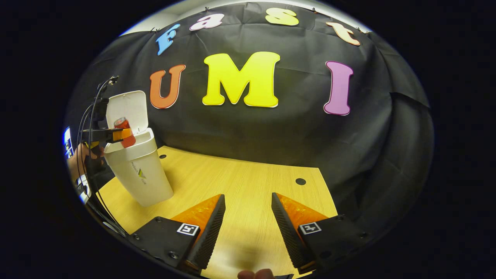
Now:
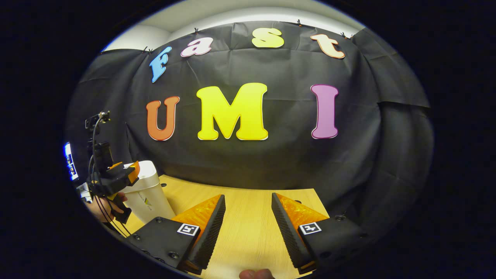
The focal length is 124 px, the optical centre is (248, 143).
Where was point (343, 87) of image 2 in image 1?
[358, 70]
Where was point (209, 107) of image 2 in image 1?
[216, 72]
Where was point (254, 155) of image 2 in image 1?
[261, 125]
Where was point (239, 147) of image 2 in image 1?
[245, 115]
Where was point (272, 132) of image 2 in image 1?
[282, 101]
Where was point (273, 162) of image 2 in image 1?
[280, 133]
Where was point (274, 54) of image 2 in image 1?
[289, 31]
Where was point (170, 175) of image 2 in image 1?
[171, 146]
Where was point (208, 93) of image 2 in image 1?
[217, 59]
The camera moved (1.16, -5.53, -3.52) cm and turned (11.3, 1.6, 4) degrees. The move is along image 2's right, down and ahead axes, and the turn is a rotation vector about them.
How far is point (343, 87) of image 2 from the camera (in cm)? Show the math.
Same point in image 1: (358, 70)
Lens distortion: too large to triangulate
Depth ≈ 45.0 cm
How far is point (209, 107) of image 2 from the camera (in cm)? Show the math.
Same point in image 1: (216, 72)
Lens distortion: too large to triangulate
Depth ≈ 56.7 cm
